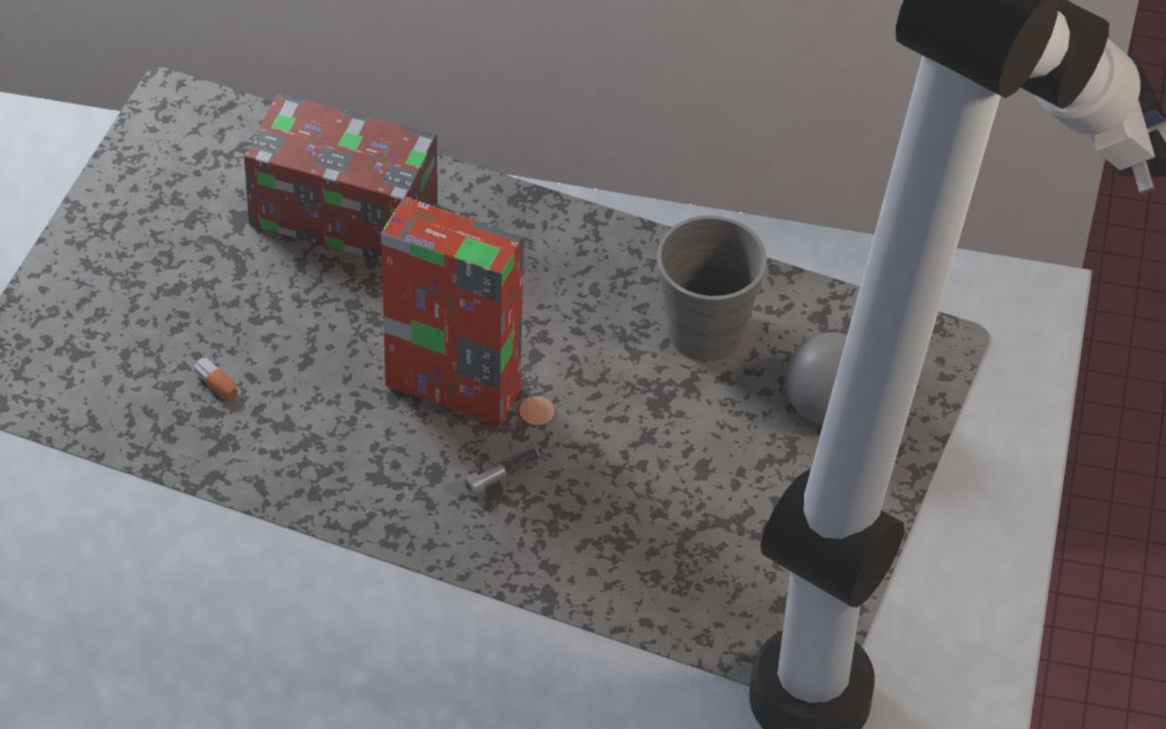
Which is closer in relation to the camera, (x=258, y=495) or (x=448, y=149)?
(x=258, y=495)

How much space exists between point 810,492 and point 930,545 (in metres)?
0.288

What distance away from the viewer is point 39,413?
8.277ft

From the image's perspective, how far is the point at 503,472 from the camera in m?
2.487

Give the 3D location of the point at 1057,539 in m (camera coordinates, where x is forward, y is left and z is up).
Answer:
(3.487, -0.466, -0.172)

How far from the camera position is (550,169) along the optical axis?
3177 millimetres

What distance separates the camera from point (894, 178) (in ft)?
6.707

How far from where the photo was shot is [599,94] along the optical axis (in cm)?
308.8

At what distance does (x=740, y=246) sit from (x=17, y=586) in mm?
566

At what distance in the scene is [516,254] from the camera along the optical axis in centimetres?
241.5

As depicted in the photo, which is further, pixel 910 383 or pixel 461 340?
pixel 461 340

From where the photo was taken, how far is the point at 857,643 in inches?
93.68

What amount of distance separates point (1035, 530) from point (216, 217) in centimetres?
65.1

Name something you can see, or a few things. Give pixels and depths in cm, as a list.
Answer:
- box (452, 310): 244.7 cm
- cup (710, 283): 258.5 cm

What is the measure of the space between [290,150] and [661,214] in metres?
0.285

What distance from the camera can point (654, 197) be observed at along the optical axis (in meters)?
3.179

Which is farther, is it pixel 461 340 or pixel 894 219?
pixel 461 340

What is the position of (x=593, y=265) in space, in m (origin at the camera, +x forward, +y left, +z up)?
(2.622, -0.008, 0.073)
